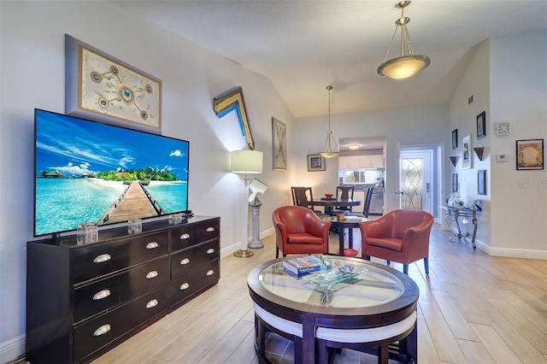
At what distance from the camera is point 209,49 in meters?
3.59

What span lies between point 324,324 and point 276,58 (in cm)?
395

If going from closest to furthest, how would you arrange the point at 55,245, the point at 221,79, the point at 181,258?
the point at 55,245
the point at 181,258
the point at 221,79

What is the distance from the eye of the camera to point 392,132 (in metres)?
6.46

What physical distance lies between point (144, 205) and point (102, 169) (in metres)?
0.51

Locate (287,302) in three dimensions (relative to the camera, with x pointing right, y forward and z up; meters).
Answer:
(0.08, 1.46, -0.69)

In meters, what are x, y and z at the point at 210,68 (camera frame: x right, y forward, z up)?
(-0.90, 3.66, 1.62)

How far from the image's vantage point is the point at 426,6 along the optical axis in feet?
9.86

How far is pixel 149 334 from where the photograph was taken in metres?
1.96

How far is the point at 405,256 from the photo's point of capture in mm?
2936

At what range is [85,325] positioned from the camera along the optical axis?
5.25 feet

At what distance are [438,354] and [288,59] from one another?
13.5 ft

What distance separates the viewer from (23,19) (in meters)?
1.73

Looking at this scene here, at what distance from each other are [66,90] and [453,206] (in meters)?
5.91

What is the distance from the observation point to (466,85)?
4.95 metres

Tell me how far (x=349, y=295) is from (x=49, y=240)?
2020mm

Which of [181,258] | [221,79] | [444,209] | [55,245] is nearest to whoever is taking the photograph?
[55,245]

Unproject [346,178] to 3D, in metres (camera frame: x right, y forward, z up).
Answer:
(2.90, 10.15, 0.15)

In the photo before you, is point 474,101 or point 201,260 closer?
point 201,260

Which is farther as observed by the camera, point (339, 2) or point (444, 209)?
point (444, 209)

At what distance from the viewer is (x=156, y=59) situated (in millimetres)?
2828

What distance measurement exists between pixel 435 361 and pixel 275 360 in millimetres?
1031

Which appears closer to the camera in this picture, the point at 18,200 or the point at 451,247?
the point at 18,200
